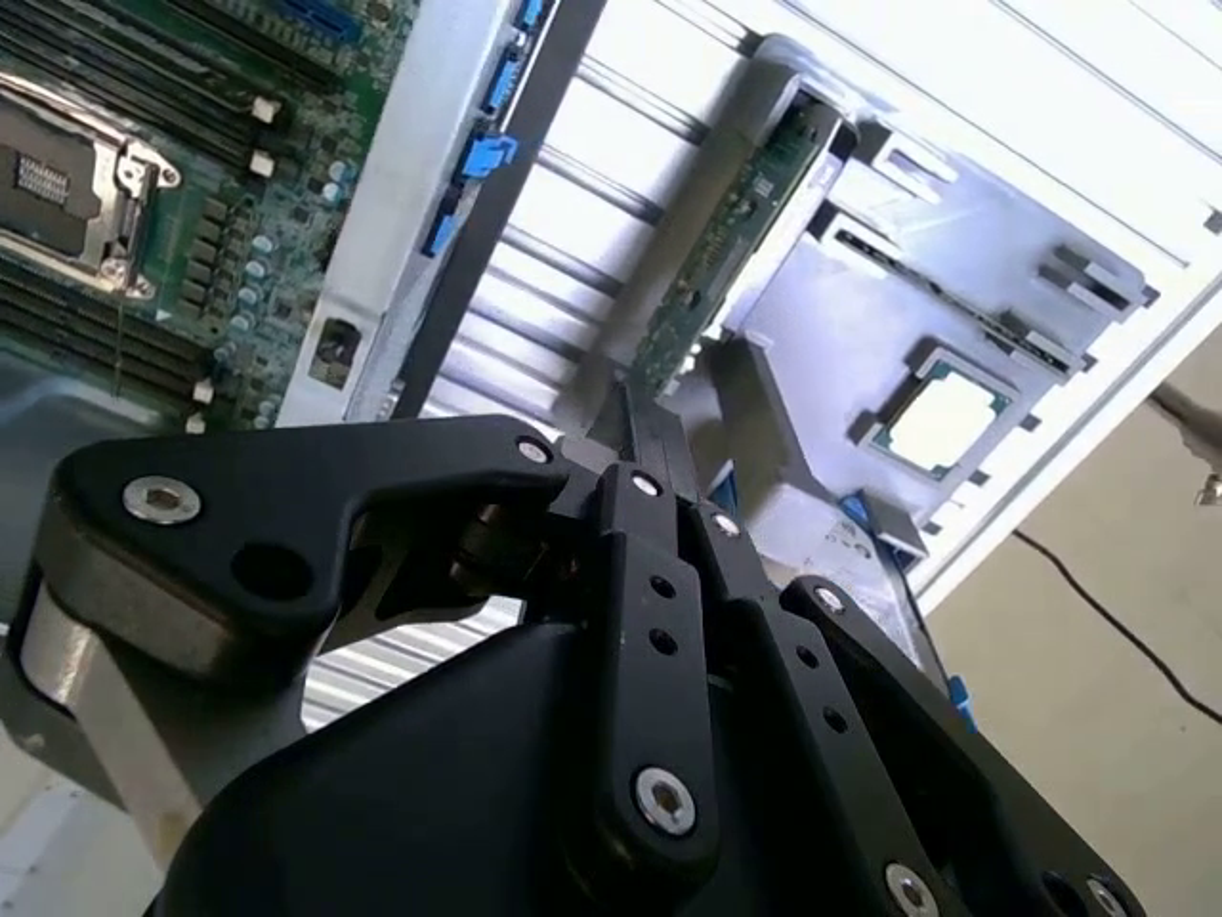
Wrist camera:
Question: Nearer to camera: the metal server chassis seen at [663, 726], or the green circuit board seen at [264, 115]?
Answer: the metal server chassis

